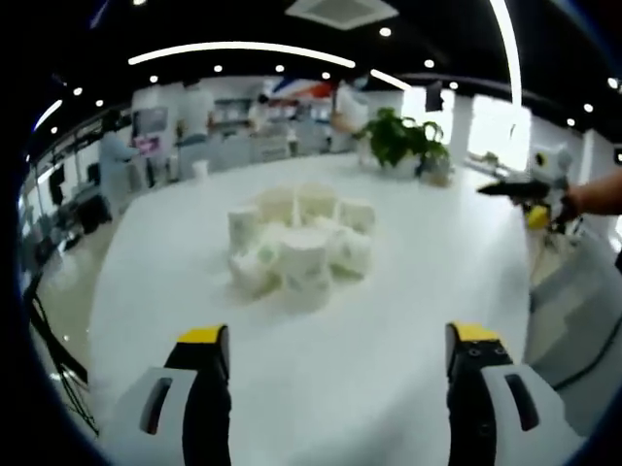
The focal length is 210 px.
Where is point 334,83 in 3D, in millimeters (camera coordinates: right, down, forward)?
(82, -4181, 4454)

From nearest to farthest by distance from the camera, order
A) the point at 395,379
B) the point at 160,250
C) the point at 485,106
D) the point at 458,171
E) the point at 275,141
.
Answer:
the point at 395,379, the point at 160,250, the point at 458,171, the point at 275,141, the point at 485,106

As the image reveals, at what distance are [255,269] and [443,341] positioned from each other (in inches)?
9.49

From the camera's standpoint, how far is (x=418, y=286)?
0.913 ft

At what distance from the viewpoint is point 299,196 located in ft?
1.079

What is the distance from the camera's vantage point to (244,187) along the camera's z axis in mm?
647

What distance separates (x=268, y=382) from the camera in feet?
0.507

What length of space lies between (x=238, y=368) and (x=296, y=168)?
34.70 inches

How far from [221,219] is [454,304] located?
1.611 feet

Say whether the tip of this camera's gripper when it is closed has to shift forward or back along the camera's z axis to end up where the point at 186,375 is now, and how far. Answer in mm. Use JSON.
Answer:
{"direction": "back", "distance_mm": 72}

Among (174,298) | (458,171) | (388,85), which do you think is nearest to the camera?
(174,298)

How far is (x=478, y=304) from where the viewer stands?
0.789 ft

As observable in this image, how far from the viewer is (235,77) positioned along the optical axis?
10.840ft

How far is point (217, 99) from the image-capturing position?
3.337m

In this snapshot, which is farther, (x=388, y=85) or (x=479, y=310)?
(x=388, y=85)

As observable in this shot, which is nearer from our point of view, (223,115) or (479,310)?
(479,310)

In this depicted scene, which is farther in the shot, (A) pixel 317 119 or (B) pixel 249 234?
(A) pixel 317 119

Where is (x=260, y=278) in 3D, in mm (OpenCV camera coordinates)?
(-86, 48, 239)

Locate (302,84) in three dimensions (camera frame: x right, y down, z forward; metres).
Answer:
(-0.735, -3.900, 4.155)

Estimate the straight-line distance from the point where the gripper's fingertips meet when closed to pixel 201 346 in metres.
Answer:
0.077

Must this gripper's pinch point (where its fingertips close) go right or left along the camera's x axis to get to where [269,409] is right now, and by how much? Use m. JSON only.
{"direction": "left", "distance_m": 0.052}

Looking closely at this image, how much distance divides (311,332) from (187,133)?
95.00 inches

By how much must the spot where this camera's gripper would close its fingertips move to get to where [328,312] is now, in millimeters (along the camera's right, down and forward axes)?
(-1, 38, 115)

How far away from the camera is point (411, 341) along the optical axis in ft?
0.661

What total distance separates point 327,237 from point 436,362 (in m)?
0.187

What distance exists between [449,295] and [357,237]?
16.4cm

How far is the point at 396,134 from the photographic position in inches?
27.24
